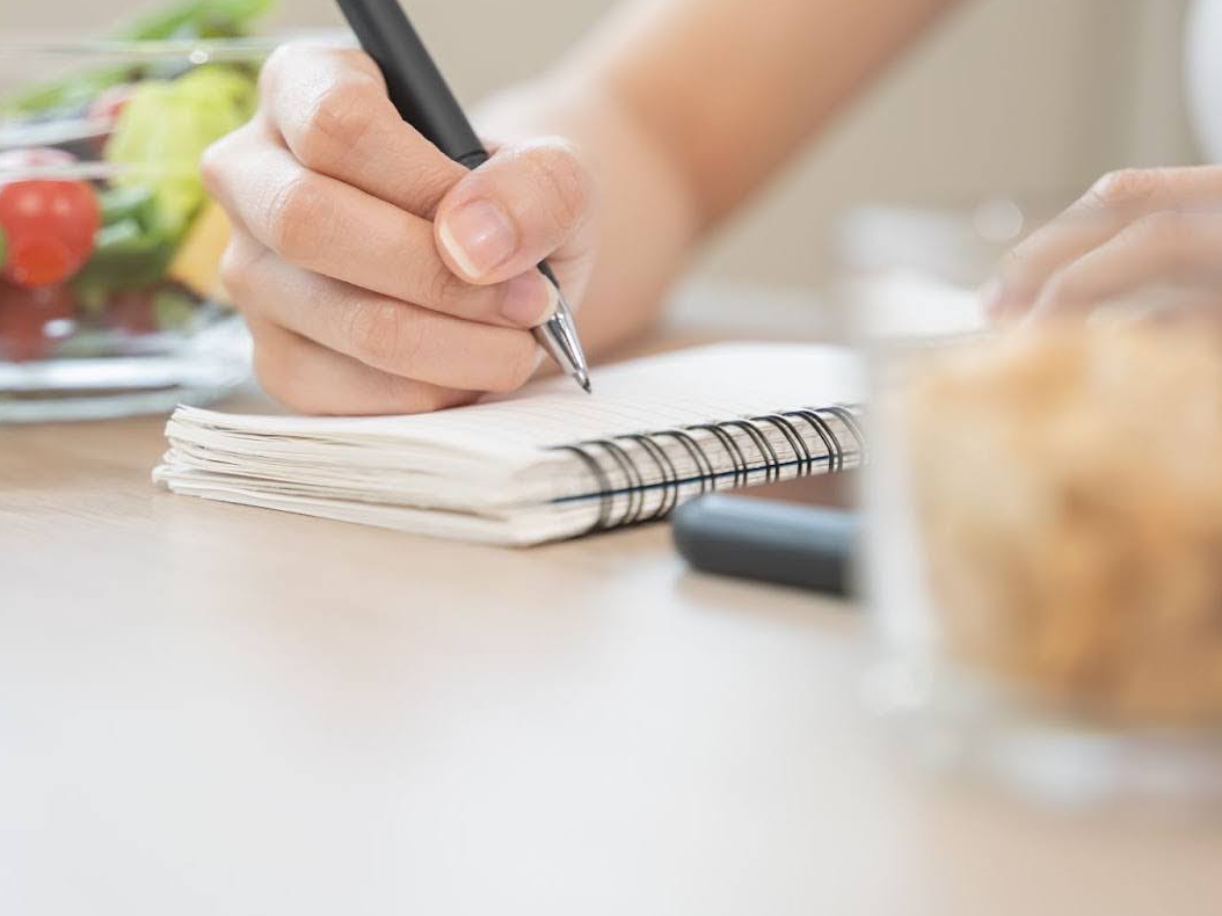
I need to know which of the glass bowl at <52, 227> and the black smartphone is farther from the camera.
The glass bowl
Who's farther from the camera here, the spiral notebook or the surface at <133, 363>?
The surface at <133, 363>
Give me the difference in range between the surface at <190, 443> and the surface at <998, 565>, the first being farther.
About 204 millimeters
